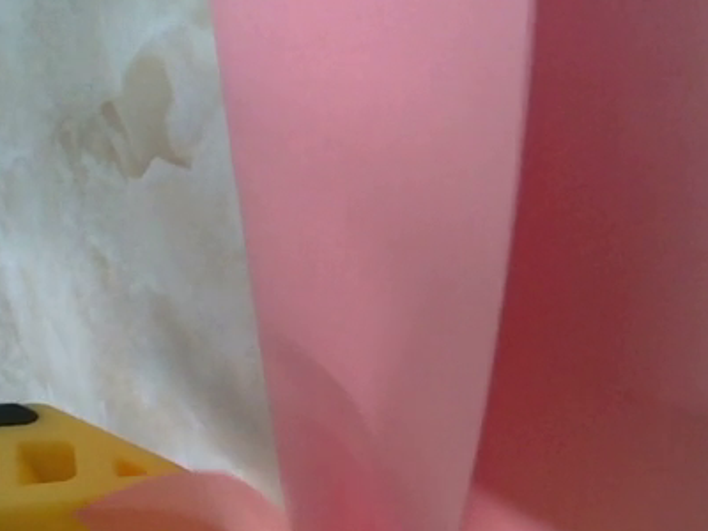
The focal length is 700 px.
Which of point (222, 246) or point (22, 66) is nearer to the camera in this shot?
point (222, 246)

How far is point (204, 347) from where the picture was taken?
165 millimetres

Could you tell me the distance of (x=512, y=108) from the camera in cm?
8.7

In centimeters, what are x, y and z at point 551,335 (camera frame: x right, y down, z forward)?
(2.5, 0.9, 8.9)

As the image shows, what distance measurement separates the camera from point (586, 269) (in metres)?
0.084

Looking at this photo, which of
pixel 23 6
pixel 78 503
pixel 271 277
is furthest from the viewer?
pixel 23 6

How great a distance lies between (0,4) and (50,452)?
16.7 centimetres

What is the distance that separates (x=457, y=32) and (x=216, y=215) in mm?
74

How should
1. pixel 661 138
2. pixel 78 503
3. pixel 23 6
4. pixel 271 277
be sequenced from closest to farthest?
pixel 661 138 → pixel 78 503 → pixel 271 277 → pixel 23 6

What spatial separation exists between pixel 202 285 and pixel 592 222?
0.100 m

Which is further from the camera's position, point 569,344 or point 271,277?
point 271,277

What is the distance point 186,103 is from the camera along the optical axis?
149mm

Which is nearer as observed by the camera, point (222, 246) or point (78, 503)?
point (78, 503)

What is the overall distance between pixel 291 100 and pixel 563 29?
0.172ft

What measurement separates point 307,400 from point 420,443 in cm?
3.0

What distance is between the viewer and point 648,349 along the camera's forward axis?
81mm

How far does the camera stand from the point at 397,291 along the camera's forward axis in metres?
0.108

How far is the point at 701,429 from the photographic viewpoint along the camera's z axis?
0.077 meters

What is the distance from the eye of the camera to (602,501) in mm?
89

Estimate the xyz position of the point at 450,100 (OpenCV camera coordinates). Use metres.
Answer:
(0.013, -0.022, 0.094)

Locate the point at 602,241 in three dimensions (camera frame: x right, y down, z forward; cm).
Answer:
(2.9, -0.3, 8.2)

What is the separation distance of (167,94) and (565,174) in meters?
0.100

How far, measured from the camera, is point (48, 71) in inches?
8.05
